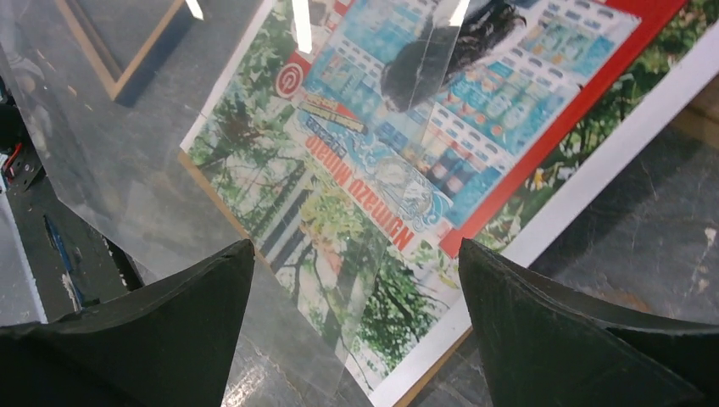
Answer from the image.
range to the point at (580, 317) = 7 centimeters
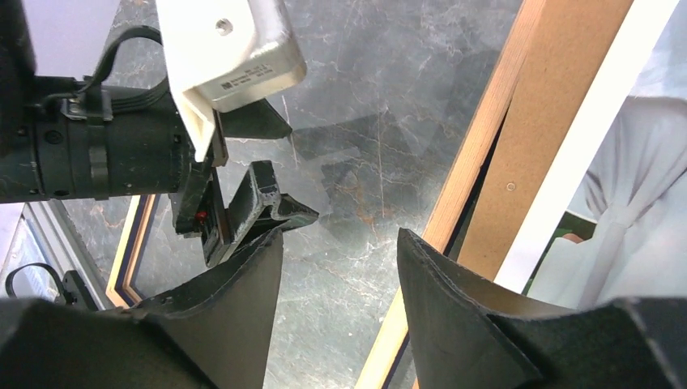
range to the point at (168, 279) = 38 centimeters
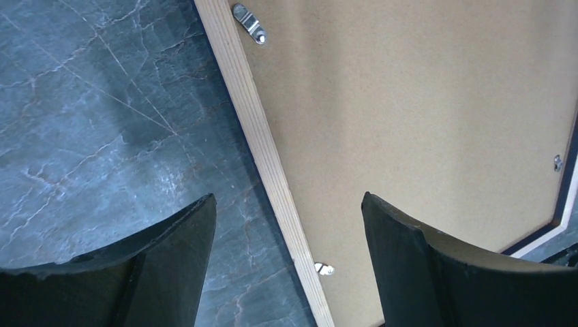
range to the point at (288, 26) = 16 centimeters
